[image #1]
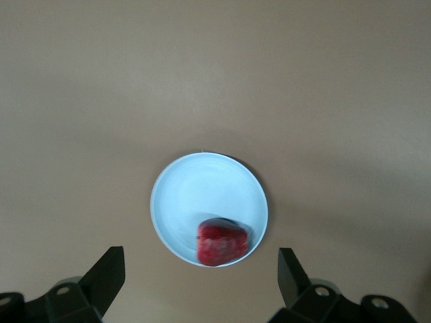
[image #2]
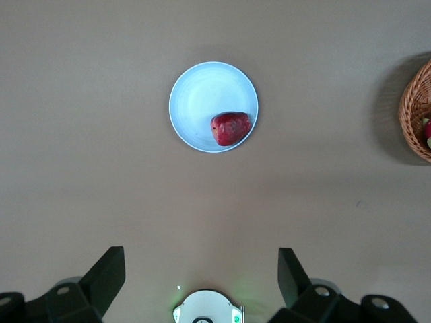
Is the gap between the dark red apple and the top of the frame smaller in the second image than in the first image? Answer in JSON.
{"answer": "yes"}
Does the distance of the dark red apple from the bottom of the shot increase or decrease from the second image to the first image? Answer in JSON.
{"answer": "decrease"}
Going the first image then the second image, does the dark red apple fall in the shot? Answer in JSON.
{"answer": "no"}
